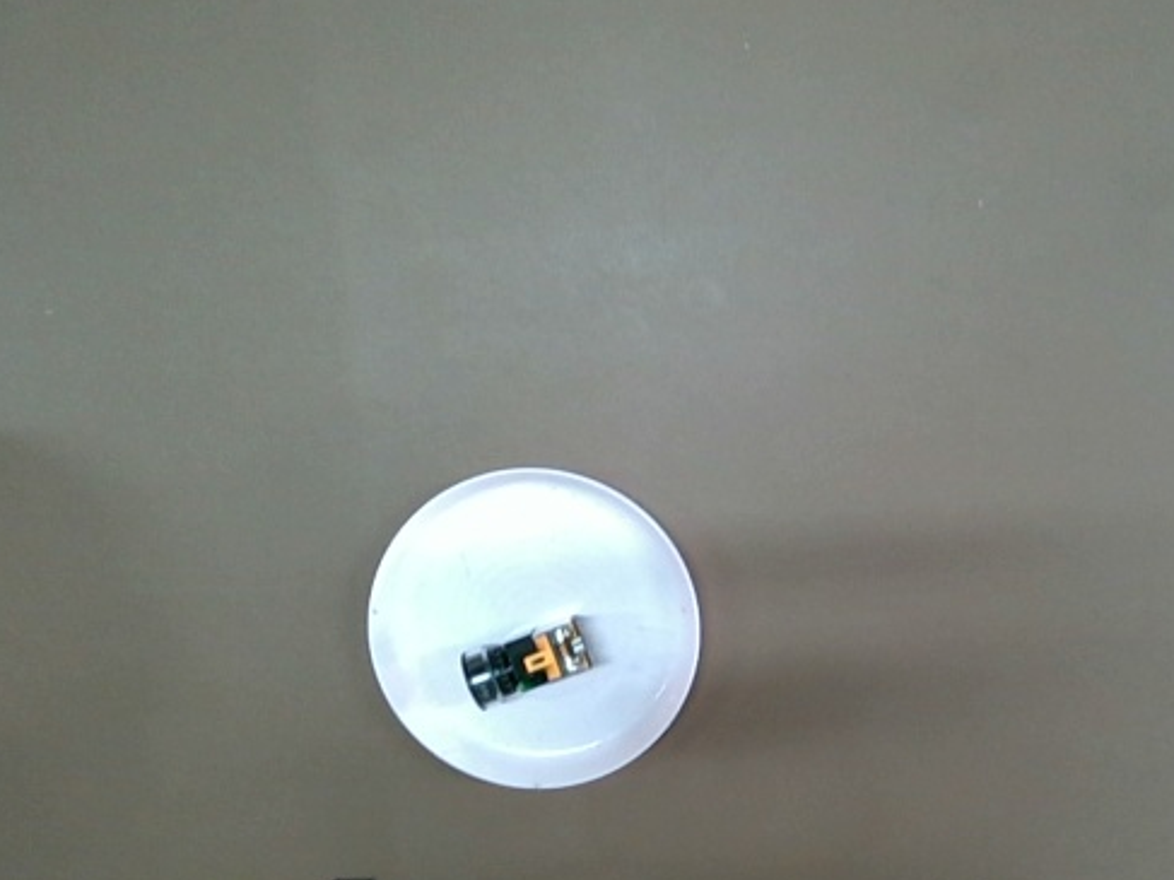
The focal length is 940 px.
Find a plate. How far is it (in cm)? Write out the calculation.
Pixel: (507, 555)
Opposite edges: (370, 628), (700, 628)
Span in the image = 700 - 370 = 330 px
True span ≈ 18.6 cm
Distance from the camera = focal length × true span / span in the image = 940 × 18.6 / 330 = 53.0 cm
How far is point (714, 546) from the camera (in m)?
0.54
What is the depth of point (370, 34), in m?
0.48
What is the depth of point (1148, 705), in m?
0.57
